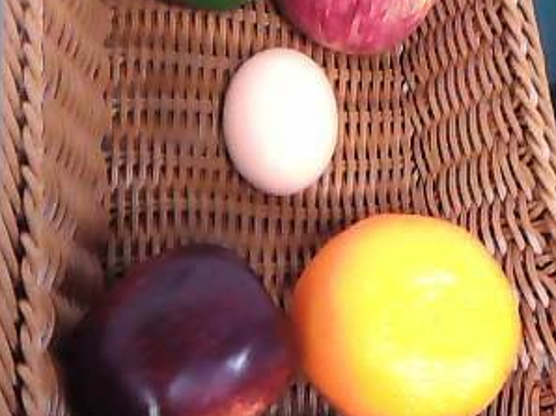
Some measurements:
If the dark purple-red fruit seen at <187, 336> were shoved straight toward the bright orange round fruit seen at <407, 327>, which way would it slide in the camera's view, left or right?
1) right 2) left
1
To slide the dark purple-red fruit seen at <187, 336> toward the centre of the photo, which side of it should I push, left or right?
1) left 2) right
1
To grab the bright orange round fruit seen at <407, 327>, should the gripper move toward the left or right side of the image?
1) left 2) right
2
